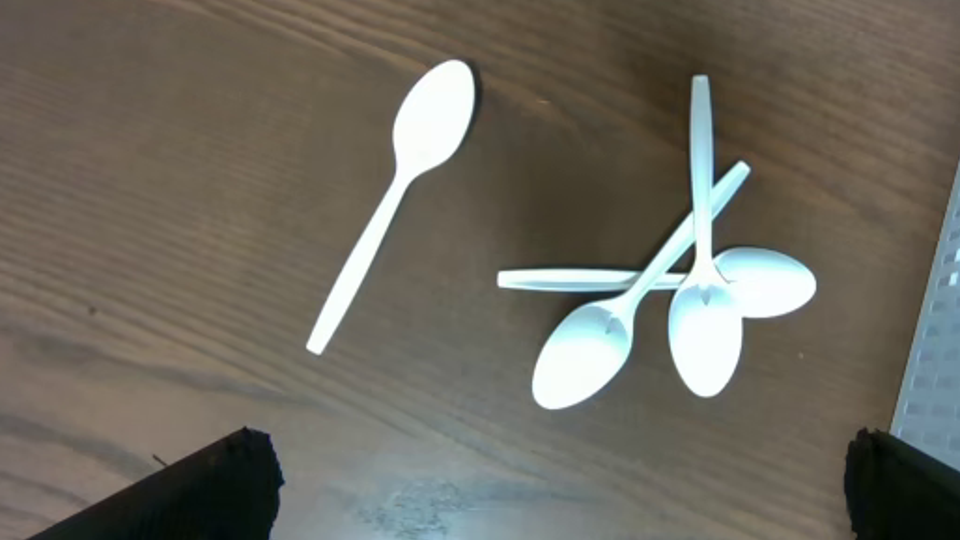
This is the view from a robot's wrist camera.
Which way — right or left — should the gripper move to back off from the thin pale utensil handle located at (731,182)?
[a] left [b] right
a
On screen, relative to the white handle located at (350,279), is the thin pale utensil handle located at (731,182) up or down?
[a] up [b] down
a
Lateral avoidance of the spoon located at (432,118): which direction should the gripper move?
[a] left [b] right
b
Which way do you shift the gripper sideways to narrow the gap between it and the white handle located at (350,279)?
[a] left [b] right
a
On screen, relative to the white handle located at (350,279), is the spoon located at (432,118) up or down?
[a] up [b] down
a
